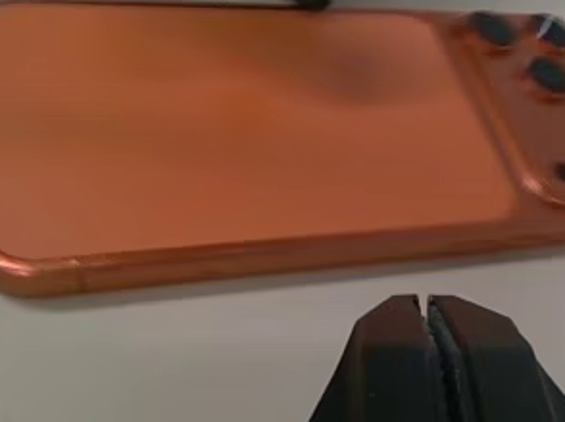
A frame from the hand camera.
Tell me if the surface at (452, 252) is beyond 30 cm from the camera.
no

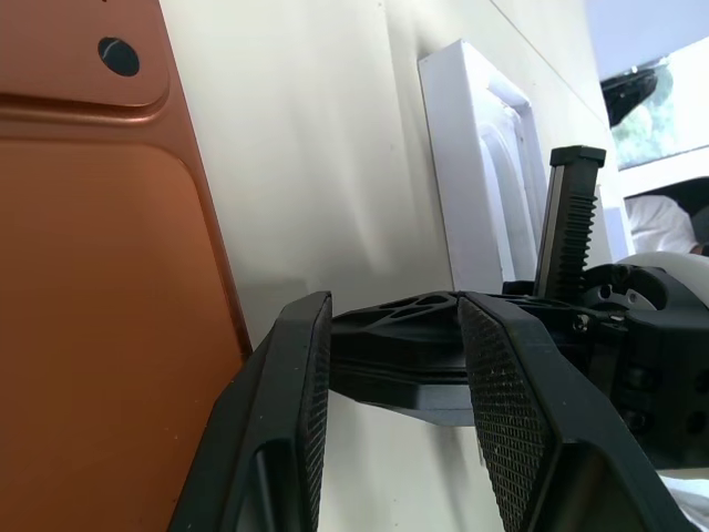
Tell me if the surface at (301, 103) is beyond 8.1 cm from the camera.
yes

